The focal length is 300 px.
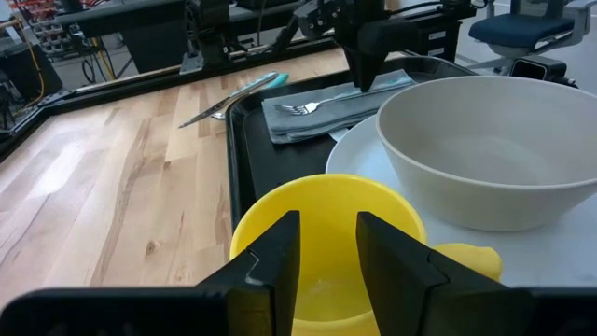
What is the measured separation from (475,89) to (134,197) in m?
0.379

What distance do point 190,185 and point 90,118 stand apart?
0.378 meters

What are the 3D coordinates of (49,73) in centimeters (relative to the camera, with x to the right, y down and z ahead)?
(-283.8, -110.8, 337.6)

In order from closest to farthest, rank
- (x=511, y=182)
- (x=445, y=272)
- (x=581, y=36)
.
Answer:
(x=445, y=272)
(x=511, y=182)
(x=581, y=36)

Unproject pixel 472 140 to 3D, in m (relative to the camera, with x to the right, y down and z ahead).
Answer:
(0.172, -0.031, 0.302)

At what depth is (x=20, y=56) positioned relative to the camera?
321.6 centimetres

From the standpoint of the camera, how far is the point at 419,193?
23.3 cm

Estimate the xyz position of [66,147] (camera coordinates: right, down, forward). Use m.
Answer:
(-0.381, -0.040, 0.485)

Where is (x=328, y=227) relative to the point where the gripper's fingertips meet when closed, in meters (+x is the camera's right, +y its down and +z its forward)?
(0.008, 0.017, 0.085)

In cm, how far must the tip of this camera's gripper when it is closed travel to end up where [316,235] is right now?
9.1

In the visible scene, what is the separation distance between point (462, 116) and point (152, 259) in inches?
12.71

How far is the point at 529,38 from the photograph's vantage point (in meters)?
1.882

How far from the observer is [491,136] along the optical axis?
0.295m

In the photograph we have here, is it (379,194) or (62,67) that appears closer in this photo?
(379,194)

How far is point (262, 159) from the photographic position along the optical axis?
364 millimetres

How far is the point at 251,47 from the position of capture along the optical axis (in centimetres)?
72.3

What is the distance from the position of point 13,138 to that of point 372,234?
0.680 m

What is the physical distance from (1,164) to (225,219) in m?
0.436

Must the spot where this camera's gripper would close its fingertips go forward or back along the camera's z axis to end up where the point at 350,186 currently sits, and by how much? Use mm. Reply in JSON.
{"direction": "forward", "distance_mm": 70}

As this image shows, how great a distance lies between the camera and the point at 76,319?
3.6 centimetres

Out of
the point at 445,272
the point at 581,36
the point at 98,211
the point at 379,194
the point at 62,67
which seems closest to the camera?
the point at 445,272

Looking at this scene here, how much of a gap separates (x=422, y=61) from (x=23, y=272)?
57.1cm

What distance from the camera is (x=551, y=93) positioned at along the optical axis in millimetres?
244

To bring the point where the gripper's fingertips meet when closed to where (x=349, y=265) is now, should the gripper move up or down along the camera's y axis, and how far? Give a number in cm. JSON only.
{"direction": "down", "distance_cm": 4.6}

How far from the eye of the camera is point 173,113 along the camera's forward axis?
52.7 cm

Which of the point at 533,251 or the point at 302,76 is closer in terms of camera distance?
the point at 533,251
